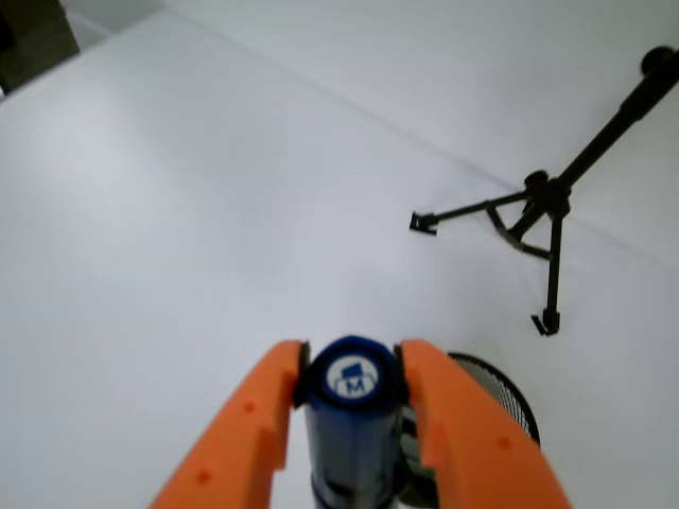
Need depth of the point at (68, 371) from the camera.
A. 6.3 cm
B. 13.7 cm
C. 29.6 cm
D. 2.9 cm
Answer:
C
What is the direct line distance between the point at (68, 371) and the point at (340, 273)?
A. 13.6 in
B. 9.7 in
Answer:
B
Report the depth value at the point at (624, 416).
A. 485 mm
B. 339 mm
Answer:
B
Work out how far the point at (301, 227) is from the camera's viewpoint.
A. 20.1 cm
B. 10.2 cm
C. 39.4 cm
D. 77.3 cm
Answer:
C
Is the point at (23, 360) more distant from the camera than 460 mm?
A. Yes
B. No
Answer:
B
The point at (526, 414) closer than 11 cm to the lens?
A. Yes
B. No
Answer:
B
